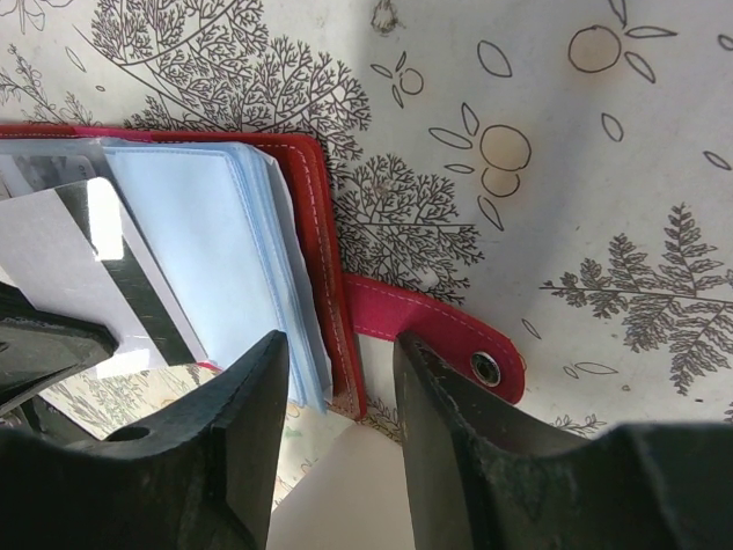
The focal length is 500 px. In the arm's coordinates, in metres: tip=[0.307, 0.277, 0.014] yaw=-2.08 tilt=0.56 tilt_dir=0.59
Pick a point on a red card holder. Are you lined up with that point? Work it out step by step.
Red card holder: pixel (387, 309)
Spot straight below the gripper: (349, 328)
Offset right in the picture ≈ 0.012 m
Offset up in the picture ≈ 0.010 m
Picture right, in the arm's axes = (cos(yaw), sin(yaw)) = (cos(-2.08), sin(-2.08)) = (-0.487, -0.873)
Picture up, in the arm's axes = (-sin(yaw), cos(yaw)) = (0.873, -0.487)
Move = offset right * picture right + offset up * picture up = 0.012 * (-0.487, -0.873) + 0.010 * (0.873, -0.487) = (0.003, -0.015) m
Target = tip + move = (0.307, 0.277) + (0.003, -0.015) = (0.310, 0.262) m
Length of the move = sqrt(0.003^2 + (-0.015)^2) = 0.015 m
Lined up (within 0.02 m)? 0.015 < 0.02, so yes
